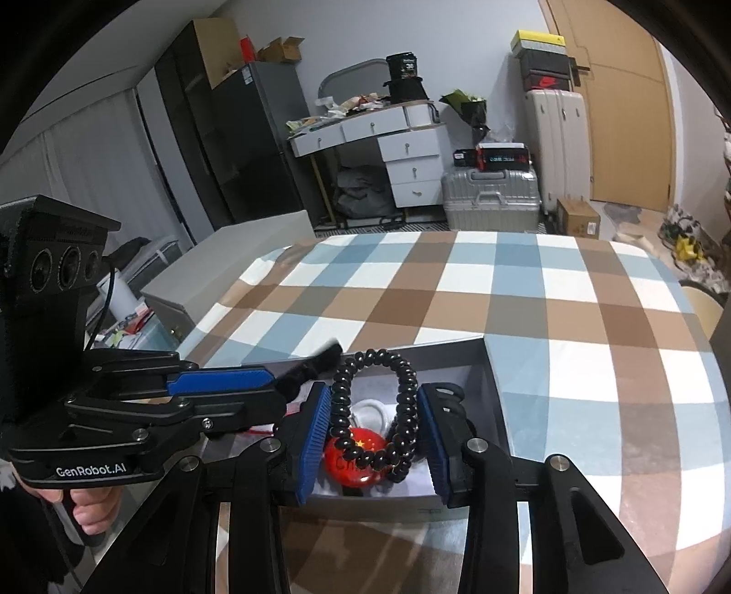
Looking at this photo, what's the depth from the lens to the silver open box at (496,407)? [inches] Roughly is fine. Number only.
5
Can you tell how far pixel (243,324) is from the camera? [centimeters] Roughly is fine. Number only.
37
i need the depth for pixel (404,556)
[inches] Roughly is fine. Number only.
5
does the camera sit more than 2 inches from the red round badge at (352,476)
yes
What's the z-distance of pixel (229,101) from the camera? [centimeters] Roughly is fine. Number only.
141
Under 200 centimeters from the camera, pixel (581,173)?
yes
